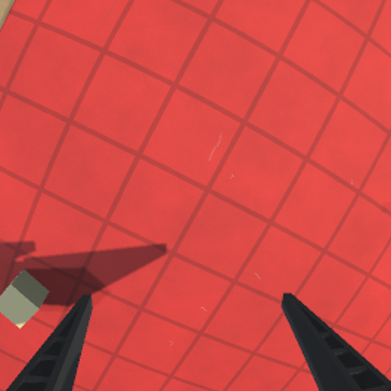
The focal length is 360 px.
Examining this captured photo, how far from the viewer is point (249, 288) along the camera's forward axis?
206 millimetres

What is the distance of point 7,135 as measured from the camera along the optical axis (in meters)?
0.173

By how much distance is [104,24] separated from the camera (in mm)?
165

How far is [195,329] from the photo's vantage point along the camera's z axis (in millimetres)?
209

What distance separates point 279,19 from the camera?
0.562 feet

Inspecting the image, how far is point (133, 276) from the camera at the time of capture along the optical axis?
0.198m

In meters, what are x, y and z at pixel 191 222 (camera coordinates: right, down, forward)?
(-0.002, 0.014, 0.193)

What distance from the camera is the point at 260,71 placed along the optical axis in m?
0.177

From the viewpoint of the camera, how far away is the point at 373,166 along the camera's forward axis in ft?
0.637

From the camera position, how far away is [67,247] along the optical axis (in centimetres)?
19.1
